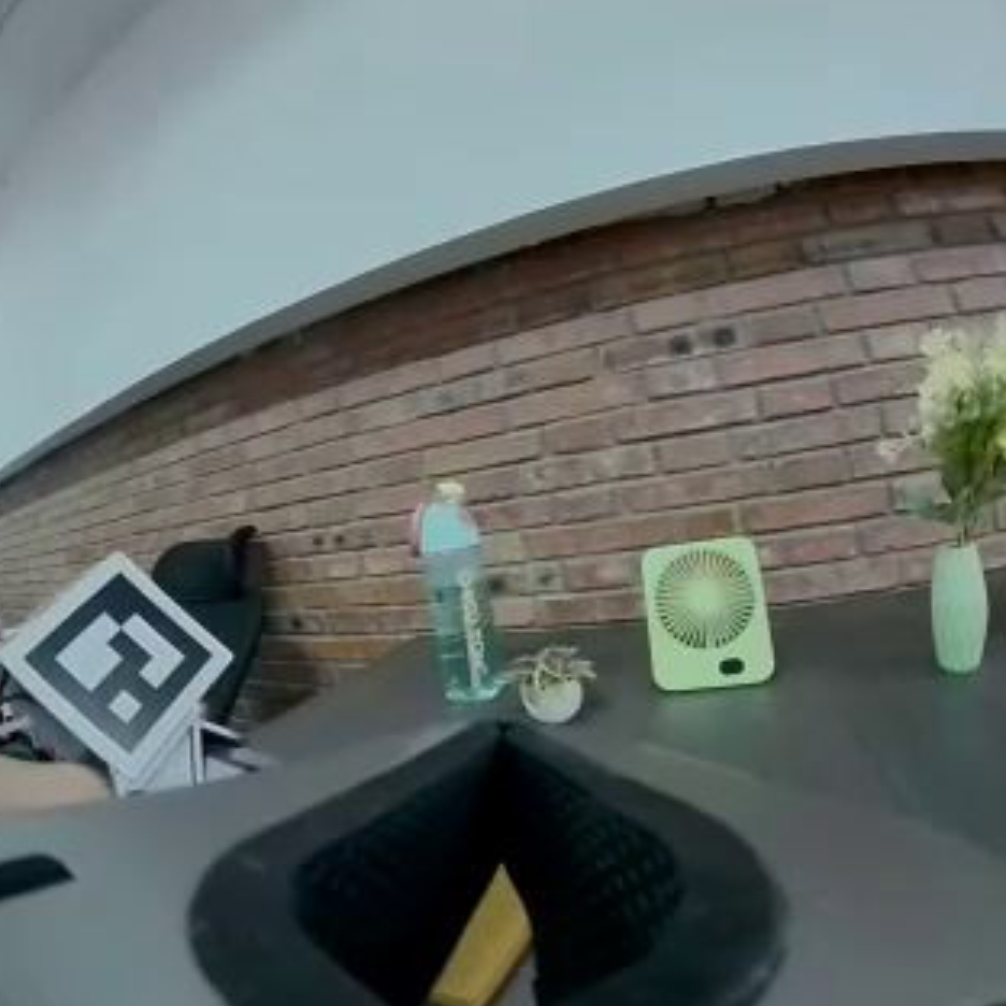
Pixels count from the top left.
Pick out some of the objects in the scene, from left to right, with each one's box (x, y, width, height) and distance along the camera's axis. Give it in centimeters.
1. black office chair: [152, 526, 112, 219], 91.3 cm
2. clear water bottle: [416, 480, 87, 223], 57.1 cm
3. small white plant pot: [519, 680, 65, 45], 46.8 cm
4. green square fan: [642, 538, 132, 152], 51.6 cm

